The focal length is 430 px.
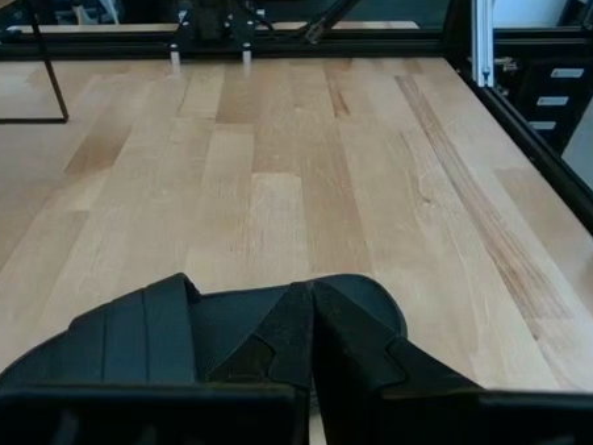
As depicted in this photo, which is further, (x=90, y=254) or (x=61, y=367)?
(x=90, y=254)

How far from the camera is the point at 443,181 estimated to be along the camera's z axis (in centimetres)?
42.3

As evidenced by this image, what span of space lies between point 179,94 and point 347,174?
10.97 inches

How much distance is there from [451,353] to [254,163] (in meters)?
0.26

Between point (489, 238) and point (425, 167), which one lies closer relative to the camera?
point (489, 238)

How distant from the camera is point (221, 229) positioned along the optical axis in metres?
0.36

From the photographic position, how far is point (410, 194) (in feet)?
1.33

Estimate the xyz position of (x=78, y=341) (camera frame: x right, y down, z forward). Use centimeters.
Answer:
(-11.4, 6.2, 21.2)

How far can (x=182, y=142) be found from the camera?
18.41 inches

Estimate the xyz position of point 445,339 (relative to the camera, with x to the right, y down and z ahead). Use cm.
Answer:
(9.6, 7.6, 28.4)

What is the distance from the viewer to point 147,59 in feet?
2.15

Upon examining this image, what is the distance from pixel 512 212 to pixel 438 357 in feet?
0.59

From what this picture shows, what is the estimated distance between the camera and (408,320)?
0.962ft

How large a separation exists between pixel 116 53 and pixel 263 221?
47.4 centimetres

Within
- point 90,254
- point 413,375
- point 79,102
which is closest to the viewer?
point 413,375

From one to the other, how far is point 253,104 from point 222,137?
0.296 feet

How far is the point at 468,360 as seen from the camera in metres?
0.27

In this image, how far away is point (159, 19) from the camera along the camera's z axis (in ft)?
3.07

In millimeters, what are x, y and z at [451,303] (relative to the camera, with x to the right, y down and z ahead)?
(108, 57, 306)

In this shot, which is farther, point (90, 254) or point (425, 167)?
point (425, 167)

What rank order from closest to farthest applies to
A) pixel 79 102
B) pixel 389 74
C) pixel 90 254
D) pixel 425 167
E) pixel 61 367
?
1. pixel 61 367
2. pixel 90 254
3. pixel 425 167
4. pixel 79 102
5. pixel 389 74

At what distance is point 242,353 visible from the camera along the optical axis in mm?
67

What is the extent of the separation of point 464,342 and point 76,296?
268 mm
